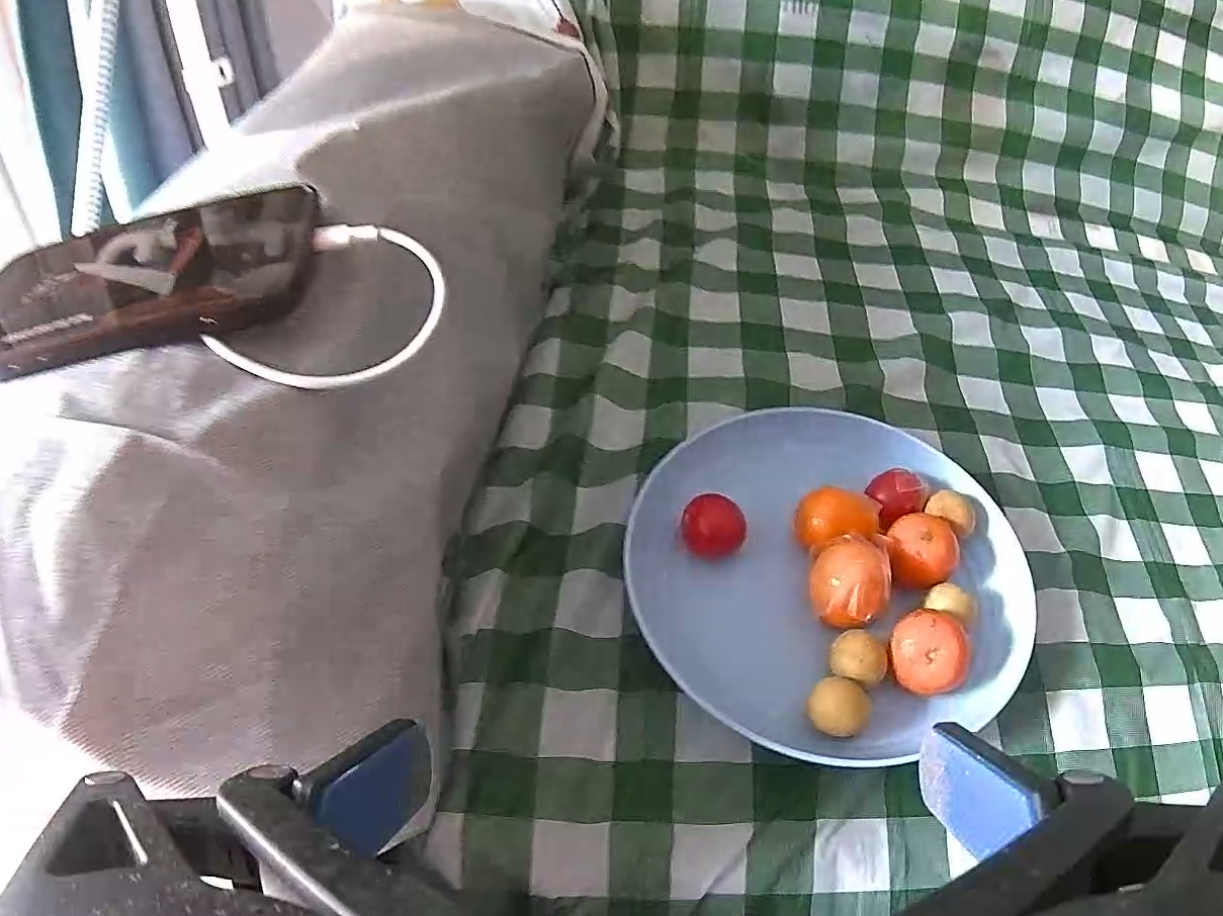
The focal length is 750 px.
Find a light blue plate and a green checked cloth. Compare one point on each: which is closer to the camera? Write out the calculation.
Light blue plate: at (731, 627), depth ≈ 32.5 cm
Green checked cloth: at (1114, 188), depth ≈ 55.7 cm
Compare the depths: 32.5 < 55.7
Closer to the camera: light blue plate
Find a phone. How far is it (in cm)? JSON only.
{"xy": [221, 266], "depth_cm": 20.9}
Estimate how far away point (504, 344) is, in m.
0.351
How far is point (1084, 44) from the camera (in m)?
0.479
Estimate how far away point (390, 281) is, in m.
0.252
